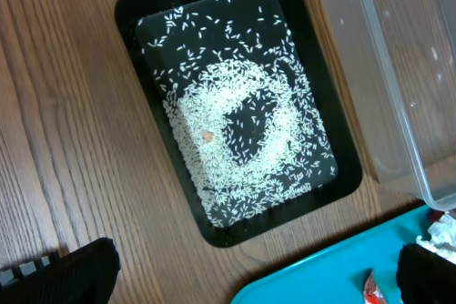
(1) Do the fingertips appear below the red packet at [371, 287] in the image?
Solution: No.
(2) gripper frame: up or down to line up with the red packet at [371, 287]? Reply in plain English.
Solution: To aim directly at the red packet at [371, 287], the end effector must shift, in its own frame, down.
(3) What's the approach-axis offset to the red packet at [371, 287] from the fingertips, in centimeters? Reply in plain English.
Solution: Only counting the approach direction, the red packet at [371, 287] is forward of the fingertip plane by 18.1 centimeters.
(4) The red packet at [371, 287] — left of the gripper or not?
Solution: no
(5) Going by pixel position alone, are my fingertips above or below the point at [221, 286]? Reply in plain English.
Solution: In the picture, the fingertips are above the point at [221, 286].
